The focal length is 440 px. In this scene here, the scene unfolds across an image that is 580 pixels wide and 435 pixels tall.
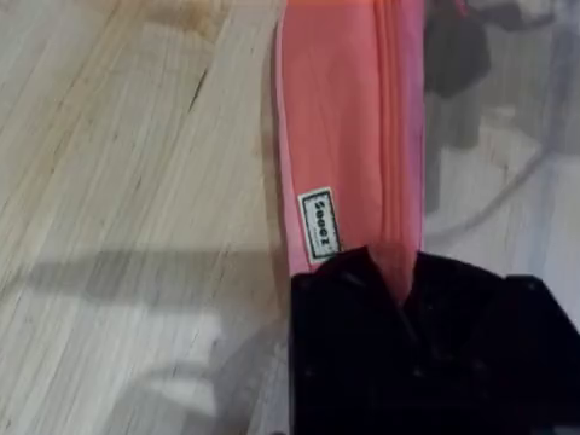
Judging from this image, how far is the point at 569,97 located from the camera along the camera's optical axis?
0.327m

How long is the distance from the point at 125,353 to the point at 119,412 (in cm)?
3.0

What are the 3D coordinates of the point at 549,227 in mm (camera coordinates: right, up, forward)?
(175, -7, 300)

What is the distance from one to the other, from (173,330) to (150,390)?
0.108 feet

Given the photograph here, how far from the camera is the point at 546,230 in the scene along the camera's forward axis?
0.300 m

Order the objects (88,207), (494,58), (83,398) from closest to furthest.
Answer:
(83,398)
(88,207)
(494,58)

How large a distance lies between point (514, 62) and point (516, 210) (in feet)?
0.368

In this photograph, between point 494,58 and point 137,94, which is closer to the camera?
point 137,94

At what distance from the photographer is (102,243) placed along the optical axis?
0.243m

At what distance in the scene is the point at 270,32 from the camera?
0.291 metres

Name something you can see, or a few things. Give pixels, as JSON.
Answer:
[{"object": "small white label", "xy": [320, 226]}]

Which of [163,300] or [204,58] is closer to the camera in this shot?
[163,300]

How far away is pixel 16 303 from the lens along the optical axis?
229mm

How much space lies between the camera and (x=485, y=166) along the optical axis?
301 mm

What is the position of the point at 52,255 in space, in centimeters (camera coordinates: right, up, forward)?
(-12.9, -2.1, 23.7)

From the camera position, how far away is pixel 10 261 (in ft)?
0.764

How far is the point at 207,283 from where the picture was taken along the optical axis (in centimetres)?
25.0

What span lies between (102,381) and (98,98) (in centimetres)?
16.0
